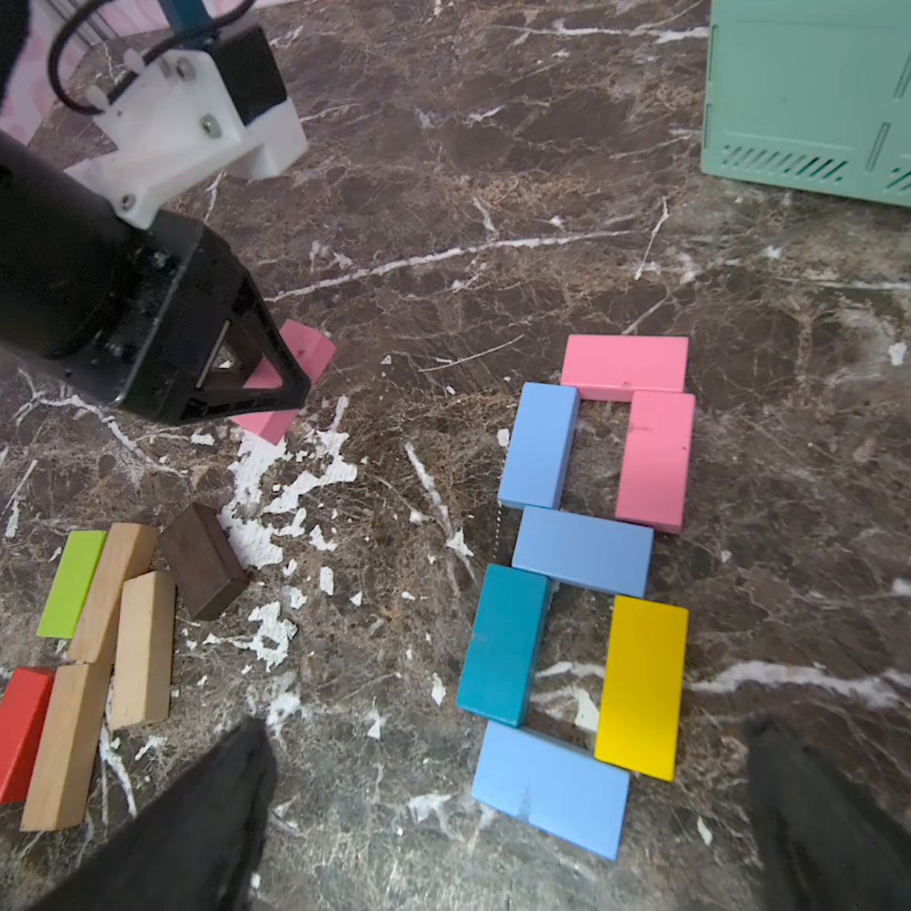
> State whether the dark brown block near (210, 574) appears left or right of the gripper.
Left
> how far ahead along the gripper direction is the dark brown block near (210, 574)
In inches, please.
Roughly 6.4 in
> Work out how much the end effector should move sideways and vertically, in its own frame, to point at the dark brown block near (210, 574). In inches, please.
Left 6.5 in; down 3.7 in
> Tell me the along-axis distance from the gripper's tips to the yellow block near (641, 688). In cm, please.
Roughly 8.3 cm
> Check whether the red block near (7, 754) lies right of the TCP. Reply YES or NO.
NO
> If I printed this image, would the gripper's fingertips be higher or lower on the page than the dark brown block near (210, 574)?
Lower
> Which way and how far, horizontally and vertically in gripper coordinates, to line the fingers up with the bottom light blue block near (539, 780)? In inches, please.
Right 0.5 in; down 4.4 in
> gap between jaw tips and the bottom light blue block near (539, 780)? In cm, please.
Roughly 13.1 cm
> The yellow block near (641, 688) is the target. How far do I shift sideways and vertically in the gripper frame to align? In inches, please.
Right 2.1 in; down 3.2 in
